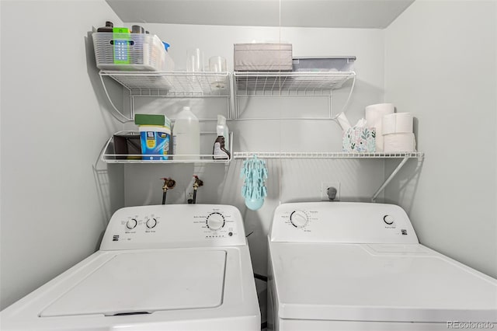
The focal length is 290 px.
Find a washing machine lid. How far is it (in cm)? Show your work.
Position in the image: (147, 284)
Opposite edges: (41, 312), (224, 269)
Apparent span = sqrt((224 - 41)**2 + (312 - 269)**2) = 188 px
Physical span ~ 61.6 cm
Distance = focal length * physical span / apparent span = 290 * 61.6 / 188 = 95.0 cm
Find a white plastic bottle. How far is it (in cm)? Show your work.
Position in the image: (186, 136)
Opposite edges: (185, 159), (186, 106)
Apparent span = sqrt((186 - 185)**2 + (159 - 106)**2) = 53 px
Physical span ~ 25.2 cm
Distance = focal length * physical span / apparent span = 290 * 25.2 / 53 = 137.9 cm
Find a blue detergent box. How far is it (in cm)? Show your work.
Position in the image: (154, 142)
Opposite edges: (153, 126), (157, 159)
Apparent span = sqrt((157 - 153)**2 + (159 - 126)**2) = 33 px
Physical span ~ 15.0 cm
Distance = focal length * physical span / apparent span = 290 * 15.0 / 33 = 131.8 cm
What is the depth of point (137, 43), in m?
1.206
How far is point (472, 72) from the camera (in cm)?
107.6
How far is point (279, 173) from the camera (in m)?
1.566
